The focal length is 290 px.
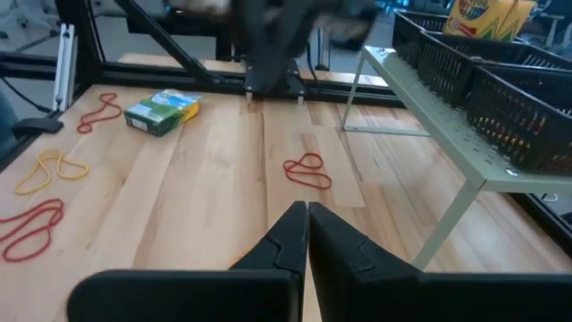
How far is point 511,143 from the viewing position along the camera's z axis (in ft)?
0.77

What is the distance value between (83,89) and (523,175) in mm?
667

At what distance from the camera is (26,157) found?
0.39m

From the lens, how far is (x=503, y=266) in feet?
1.13

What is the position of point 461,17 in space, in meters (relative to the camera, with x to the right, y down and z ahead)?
(0.247, -0.202, 0.397)

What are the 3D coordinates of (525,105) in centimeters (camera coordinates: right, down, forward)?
(18.3, -4.4, 21.6)

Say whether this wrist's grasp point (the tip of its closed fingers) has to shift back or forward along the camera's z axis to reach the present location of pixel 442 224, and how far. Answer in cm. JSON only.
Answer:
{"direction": "forward", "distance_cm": 15.0}

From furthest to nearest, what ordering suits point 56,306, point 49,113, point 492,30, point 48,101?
point 48,101 → point 49,113 → point 492,30 → point 56,306

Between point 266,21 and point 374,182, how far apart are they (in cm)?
29.6

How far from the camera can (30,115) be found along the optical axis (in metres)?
0.47

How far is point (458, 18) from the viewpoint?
0.40 meters

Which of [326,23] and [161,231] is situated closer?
[326,23]

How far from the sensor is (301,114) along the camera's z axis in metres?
0.57

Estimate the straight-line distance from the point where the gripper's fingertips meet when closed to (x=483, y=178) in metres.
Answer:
0.18

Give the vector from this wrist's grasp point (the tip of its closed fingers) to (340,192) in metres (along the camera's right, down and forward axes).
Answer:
(0.071, 0.023, 0.302)

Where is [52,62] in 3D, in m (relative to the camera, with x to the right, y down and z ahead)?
(-0.457, -0.200, 0.566)

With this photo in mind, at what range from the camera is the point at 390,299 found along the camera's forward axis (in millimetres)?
41

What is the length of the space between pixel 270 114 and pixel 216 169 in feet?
0.63

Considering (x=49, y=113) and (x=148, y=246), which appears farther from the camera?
(x=49, y=113)

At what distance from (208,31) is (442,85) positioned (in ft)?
2.39

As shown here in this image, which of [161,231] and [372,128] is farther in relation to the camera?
[372,128]

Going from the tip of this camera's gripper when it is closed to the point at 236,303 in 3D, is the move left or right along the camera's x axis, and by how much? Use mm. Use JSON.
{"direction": "left", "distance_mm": 16}

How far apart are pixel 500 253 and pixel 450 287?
424mm

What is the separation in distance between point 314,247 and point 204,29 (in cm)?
89.9

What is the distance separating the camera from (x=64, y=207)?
33.2cm

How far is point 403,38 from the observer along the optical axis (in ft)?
1.38

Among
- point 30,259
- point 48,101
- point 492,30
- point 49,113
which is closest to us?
point 30,259
